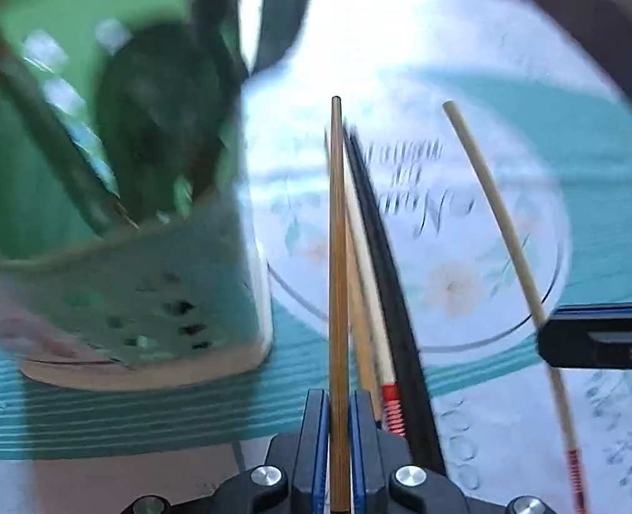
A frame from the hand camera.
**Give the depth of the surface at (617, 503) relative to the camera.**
12.1 cm

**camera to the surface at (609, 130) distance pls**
27.2 cm

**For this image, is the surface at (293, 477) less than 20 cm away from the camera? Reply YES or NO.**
YES

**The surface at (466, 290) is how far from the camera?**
17.6 cm

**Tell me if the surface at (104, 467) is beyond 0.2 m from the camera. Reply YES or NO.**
NO

